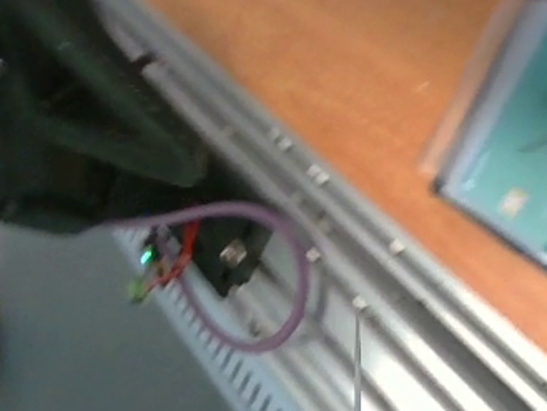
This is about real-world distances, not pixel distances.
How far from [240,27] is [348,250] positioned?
17.3 centimetres

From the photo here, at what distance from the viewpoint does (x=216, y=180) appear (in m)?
0.433

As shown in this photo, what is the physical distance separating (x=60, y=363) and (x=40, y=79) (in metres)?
0.463

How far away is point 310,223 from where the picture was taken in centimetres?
38.1

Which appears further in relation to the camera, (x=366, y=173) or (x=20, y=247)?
(x=20, y=247)

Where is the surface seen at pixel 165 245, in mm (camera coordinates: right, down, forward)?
(-73, 28, 459)

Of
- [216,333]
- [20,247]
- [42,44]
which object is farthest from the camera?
[20,247]

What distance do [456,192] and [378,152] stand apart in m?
0.065

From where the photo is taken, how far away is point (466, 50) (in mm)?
306

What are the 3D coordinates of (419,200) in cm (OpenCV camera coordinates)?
(7.3, -0.2, 32.3)

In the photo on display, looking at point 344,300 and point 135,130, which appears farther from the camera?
point 344,300

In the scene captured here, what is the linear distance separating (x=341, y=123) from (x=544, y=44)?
0.129 meters

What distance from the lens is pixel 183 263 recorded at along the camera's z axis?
16.89 inches

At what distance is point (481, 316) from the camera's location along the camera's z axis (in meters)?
0.294

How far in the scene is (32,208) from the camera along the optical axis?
14.49 inches

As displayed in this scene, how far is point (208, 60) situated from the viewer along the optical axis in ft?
1.523

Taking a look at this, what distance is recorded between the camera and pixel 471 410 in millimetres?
294

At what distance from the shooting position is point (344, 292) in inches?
14.10

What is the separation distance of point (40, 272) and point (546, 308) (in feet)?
1.630

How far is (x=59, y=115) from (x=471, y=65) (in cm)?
19.2

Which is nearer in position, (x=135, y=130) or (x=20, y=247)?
(x=135, y=130)

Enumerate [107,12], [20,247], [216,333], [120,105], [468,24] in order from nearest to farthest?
[120,105]
[468,24]
[216,333]
[107,12]
[20,247]

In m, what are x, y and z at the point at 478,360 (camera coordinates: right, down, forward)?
(0.097, 0.073, 0.297)
